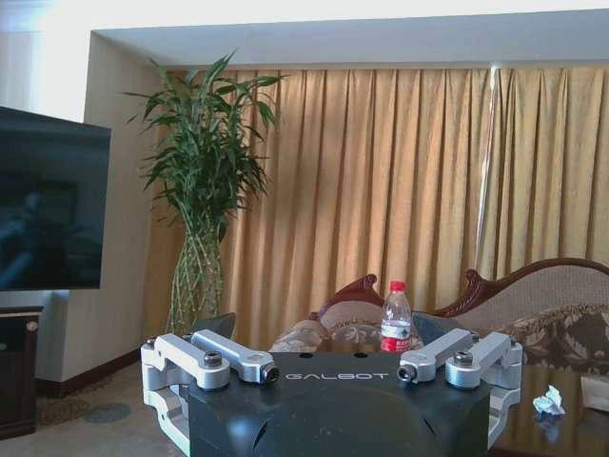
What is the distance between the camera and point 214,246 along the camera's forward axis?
7.542 feet

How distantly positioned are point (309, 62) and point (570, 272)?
210.1 centimetres

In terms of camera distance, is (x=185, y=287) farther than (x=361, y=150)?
No

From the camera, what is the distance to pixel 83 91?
7.594 feet

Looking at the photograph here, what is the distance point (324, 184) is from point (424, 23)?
1.231 meters

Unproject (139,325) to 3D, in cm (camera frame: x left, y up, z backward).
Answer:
(135.4, -74.2, -302.2)

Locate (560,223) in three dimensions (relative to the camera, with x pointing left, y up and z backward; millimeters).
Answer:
(-1747, 71, -2552)

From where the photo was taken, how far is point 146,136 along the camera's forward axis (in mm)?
2922

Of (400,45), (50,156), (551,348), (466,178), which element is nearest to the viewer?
(551,348)

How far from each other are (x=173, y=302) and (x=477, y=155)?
223.8 cm

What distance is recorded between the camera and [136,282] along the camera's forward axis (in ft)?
9.699

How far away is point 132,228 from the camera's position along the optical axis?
2.854 m

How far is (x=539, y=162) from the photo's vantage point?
2.575 m

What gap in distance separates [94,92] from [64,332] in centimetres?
152.9

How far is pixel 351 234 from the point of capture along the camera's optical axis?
9.100ft

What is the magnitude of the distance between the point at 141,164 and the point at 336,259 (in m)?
1.677

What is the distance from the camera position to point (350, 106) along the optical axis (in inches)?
110.30

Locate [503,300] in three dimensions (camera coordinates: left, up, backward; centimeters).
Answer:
(-108.3, -36.6, -204.4)

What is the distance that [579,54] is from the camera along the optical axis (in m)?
2.307

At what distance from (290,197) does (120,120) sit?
1.328 meters

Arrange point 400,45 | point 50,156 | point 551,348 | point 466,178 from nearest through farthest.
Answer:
point 551,348 < point 50,156 < point 400,45 < point 466,178

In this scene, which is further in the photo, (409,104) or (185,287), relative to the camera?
(409,104)

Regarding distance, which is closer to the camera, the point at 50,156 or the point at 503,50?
the point at 50,156
